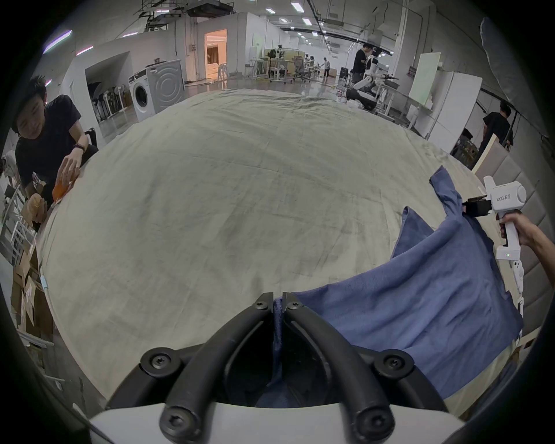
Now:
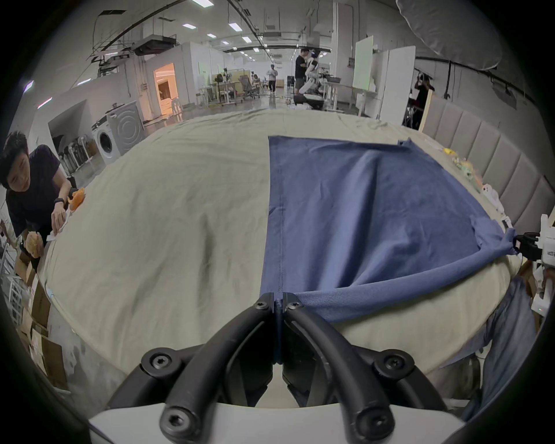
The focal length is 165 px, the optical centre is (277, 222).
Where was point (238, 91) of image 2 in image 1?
[289, 71]
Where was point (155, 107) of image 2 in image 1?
[201, 69]
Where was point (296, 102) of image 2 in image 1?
[348, 97]
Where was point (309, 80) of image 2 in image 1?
[366, 78]
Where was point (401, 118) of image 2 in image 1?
[451, 145]
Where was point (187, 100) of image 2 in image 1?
[234, 69]
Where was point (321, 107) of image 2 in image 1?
[372, 109]
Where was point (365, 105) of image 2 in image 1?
[417, 119]
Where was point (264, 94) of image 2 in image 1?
[315, 80]
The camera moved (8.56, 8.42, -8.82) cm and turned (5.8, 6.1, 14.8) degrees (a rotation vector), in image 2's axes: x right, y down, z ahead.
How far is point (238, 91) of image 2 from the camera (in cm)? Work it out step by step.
Same point in image 1: (289, 71)
Lens distortion: too large to triangulate
Estimated depth ≈ 452.6 cm
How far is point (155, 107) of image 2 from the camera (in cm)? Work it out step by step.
Same point in image 1: (201, 69)
Lens distortion: too large to triangulate
Estimated depth ≈ 432.7 cm
